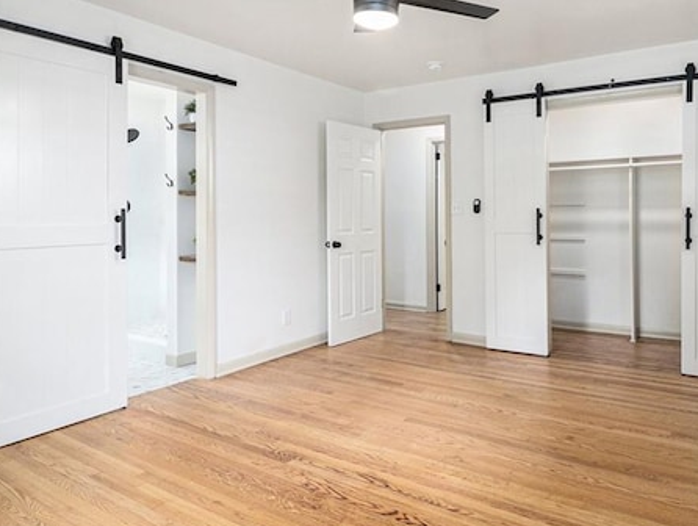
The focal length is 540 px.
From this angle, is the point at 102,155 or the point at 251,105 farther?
the point at 251,105

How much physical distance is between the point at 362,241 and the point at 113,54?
9.04 feet

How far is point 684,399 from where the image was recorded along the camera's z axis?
3.41m

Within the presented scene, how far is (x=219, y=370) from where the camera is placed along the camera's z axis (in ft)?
14.0

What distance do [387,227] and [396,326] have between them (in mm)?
1643

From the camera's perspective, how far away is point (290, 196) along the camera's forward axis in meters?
4.82

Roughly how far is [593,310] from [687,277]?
1574mm

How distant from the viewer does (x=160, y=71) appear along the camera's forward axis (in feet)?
12.2

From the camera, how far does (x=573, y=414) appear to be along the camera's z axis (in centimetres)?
324

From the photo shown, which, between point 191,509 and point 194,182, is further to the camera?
point 194,182

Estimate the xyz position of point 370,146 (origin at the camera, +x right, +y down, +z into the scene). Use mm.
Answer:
(222, -1190, 5418)

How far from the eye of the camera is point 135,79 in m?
3.74

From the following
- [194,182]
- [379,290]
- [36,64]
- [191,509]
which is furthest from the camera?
[379,290]

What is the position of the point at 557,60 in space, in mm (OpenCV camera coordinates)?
(1760, -1707, 4320)

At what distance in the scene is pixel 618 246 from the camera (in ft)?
17.1

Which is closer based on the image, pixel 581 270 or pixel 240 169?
pixel 240 169

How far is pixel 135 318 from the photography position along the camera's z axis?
6.42m

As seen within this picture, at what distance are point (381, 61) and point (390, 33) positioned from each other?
0.70 meters

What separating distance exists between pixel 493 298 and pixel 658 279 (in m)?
1.68

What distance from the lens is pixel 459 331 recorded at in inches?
202

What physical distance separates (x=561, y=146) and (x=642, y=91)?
131 centimetres

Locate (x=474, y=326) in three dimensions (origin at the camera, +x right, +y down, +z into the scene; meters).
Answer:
(1.19, 0.59, 5.04)

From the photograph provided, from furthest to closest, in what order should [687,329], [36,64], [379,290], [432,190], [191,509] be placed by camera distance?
1. [432,190]
2. [379,290]
3. [687,329]
4. [36,64]
5. [191,509]
